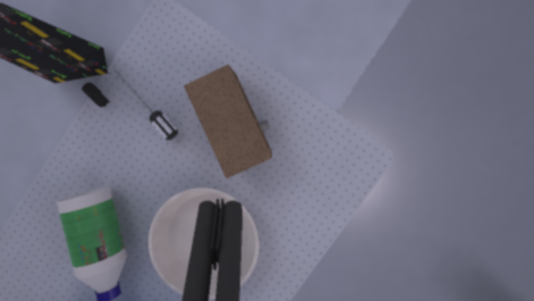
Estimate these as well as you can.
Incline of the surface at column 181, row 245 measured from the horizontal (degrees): 0 degrees
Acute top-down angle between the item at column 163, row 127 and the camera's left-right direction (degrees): 49 degrees
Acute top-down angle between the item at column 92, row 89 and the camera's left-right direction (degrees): 43 degrees
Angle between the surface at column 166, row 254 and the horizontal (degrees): 70 degrees
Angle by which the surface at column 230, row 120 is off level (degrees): 0 degrees
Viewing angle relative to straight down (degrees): 5 degrees
